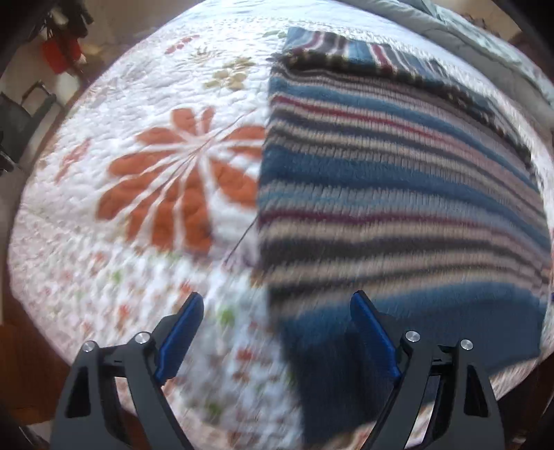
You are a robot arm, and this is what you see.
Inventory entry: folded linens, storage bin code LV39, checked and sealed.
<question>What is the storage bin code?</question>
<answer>The storage bin code is LV39.</answer>
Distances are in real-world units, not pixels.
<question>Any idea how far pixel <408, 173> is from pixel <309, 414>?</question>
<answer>20.4 centimeters</answer>
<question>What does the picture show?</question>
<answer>A striped blue, grey and maroon cloth lies on a white floral cover, with black gripper fingers with blue pads in the foreground.</answer>
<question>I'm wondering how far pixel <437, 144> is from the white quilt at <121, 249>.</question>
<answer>32.5 centimeters</answer>
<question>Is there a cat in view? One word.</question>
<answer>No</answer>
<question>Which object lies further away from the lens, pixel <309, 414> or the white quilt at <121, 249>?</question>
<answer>the white quilt at <121, 249></answer>
